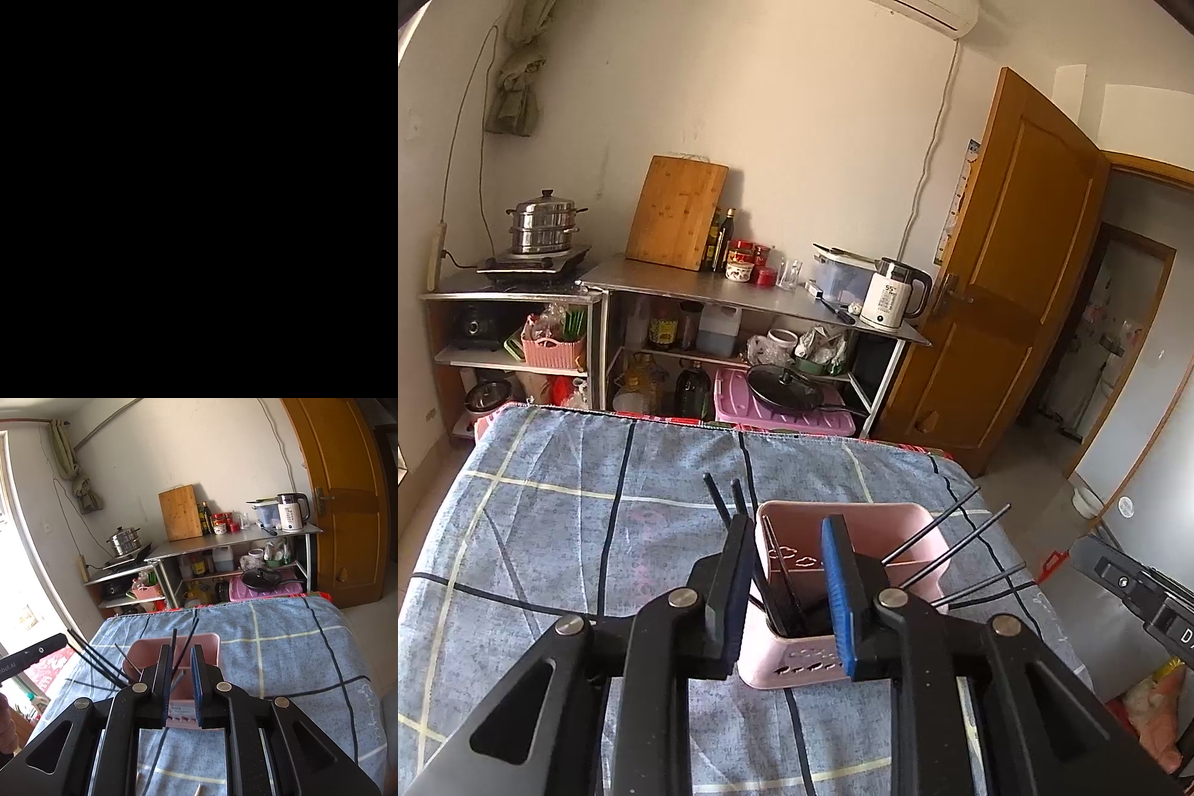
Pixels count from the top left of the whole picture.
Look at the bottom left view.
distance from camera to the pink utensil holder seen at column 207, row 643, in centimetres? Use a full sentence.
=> The pink utensil holder seen at column 207, row 643 lies at roughly 28.0 cm from the camera.
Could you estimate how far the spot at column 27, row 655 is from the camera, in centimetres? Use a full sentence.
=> From the lens, the spot at column 27, row 655 is about 11.8 cm away.
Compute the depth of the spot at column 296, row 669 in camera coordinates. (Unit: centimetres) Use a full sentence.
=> From the lens, the spot at column 296, row 669 is about 31.7 cm away.
